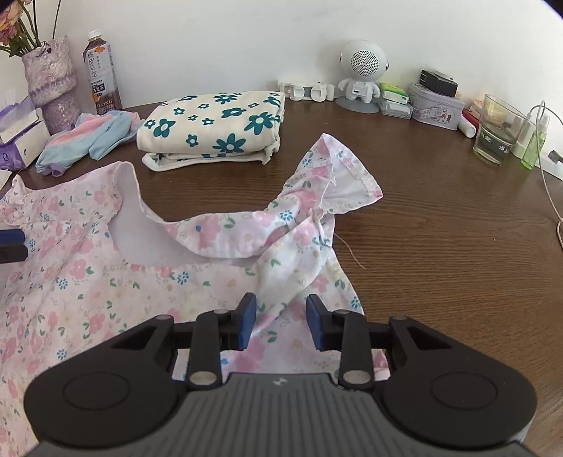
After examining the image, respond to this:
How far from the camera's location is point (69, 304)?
15.4cm

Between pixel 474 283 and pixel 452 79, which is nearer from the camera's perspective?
pixel 474 283

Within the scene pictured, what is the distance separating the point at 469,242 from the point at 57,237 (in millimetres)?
416

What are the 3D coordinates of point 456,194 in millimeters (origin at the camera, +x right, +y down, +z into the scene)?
(210, -51, 261)

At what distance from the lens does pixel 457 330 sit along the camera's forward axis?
0.503 feet

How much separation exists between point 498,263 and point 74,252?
1.317 ft

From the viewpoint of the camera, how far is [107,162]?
0.306 metres

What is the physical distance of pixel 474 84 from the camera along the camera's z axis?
1.239ft

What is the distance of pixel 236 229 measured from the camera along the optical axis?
18.0cm

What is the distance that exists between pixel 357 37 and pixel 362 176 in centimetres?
36.7

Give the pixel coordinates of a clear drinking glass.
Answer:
(499, 129)

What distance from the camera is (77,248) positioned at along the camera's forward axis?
190mm

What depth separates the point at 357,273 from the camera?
0.621 feet

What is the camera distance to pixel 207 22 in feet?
1.175

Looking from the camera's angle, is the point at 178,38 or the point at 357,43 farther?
the point at 178,38

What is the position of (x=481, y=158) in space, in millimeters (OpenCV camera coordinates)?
(337, -133, 331)

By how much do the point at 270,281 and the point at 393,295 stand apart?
93mm

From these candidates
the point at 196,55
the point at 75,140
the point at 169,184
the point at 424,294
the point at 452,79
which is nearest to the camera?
the point at 424,294
